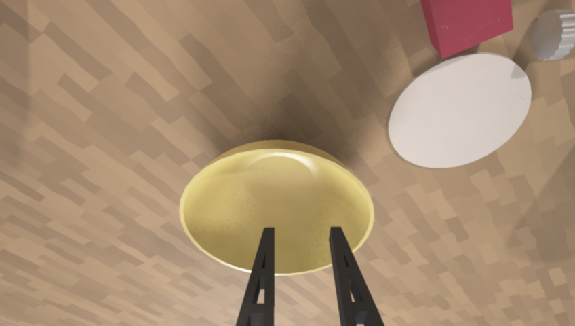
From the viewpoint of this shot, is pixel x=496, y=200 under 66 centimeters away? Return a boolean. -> True
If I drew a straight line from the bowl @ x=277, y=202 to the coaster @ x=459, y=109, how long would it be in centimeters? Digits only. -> 16.8
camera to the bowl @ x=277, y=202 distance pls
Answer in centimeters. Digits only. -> 32.1
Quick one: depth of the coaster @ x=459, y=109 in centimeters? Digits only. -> 25.3
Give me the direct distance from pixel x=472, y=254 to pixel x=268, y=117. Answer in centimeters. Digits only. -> 27.9
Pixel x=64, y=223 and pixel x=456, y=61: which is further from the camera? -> pixel x=64, y=223
